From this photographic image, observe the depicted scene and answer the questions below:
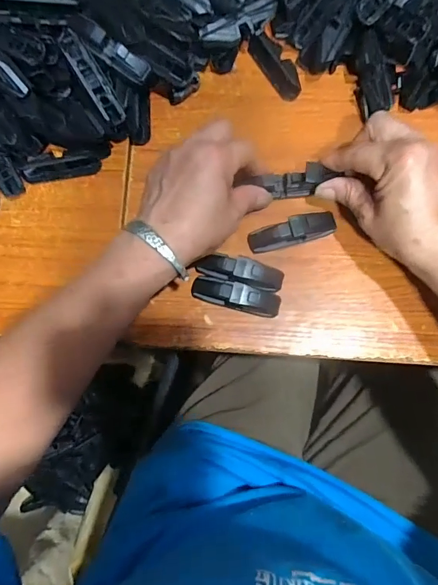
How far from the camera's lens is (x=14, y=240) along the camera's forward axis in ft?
1.229

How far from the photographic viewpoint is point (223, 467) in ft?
1.276

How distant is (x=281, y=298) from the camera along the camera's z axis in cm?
35.1

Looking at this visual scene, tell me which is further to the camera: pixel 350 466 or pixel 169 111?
pixel 350 466

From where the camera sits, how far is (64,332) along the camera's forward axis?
26.5 cm

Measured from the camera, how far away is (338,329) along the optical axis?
0.347 m

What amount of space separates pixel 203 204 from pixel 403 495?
1.206 ft

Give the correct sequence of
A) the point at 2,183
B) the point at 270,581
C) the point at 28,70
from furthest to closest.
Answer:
the point at 2,183
the point at 28,70
the point at 270,581

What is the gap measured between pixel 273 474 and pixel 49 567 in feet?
1.924

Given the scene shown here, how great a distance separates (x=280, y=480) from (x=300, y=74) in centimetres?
39.2

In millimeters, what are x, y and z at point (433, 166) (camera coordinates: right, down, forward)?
(147, -87, 278)

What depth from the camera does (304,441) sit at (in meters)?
0.492

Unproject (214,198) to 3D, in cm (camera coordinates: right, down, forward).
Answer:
(-0.3, -6.8, 29.5)

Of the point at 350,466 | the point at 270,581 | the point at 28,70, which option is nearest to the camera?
the point at 270,581

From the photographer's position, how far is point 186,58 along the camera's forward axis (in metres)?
0.359

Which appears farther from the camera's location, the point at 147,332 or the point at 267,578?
the point at 147,332

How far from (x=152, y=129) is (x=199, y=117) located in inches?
1.81

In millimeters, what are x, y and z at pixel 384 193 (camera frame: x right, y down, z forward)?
(117, -70, 286)

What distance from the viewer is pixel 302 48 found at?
38.1 centimetres

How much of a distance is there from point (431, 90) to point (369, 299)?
20.3 cm

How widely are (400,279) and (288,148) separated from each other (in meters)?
0.156

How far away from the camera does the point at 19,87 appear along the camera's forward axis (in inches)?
12.99

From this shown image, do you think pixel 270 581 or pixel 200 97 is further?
pixel 200 97
